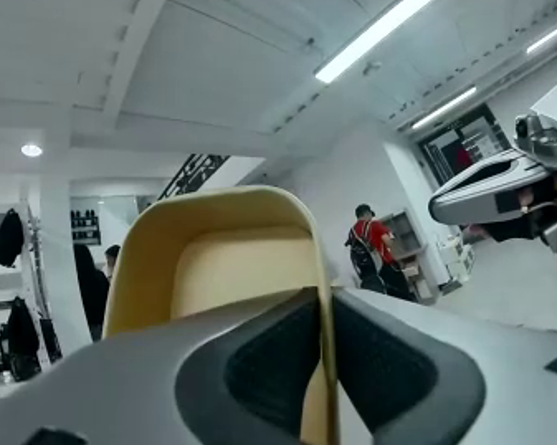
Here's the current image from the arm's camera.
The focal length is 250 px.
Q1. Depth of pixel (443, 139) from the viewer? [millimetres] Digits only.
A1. 4397

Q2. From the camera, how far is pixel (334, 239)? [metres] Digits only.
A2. 4.245

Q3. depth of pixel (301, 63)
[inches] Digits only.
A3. 81.8

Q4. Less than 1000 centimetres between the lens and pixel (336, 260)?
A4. yes

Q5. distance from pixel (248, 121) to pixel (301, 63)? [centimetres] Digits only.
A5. 103.6

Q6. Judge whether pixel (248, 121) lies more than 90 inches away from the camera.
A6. yes

